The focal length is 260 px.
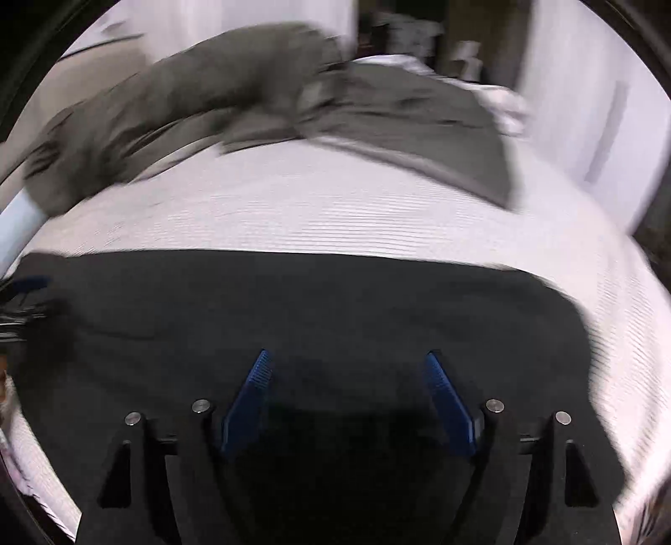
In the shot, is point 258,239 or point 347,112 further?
point 347,112

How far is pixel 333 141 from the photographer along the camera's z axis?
0.450 metres

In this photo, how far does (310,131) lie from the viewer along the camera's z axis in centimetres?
47.8

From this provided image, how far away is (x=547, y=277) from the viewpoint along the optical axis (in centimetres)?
24.5

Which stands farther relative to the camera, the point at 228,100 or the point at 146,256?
the point at 228,100

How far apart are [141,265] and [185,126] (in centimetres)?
47.5

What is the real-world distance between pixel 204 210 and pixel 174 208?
0.233ft

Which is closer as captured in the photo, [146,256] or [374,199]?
[146,256]

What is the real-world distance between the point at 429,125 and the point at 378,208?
0.352 meters

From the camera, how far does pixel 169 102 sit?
385 mm

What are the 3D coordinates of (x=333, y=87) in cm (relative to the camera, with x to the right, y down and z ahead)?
(-3.3, -49.8, 49.7)

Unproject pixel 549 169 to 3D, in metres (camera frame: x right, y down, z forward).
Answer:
(0.617, -0.365, 0.543)

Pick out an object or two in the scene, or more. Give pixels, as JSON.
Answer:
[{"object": "pants", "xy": [315, 302]}]

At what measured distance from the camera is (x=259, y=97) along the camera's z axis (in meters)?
0.490

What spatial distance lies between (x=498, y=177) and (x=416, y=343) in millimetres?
389

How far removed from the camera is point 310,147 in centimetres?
46.4

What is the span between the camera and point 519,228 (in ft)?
1.008

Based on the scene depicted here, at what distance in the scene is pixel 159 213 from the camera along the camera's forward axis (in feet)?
1.028
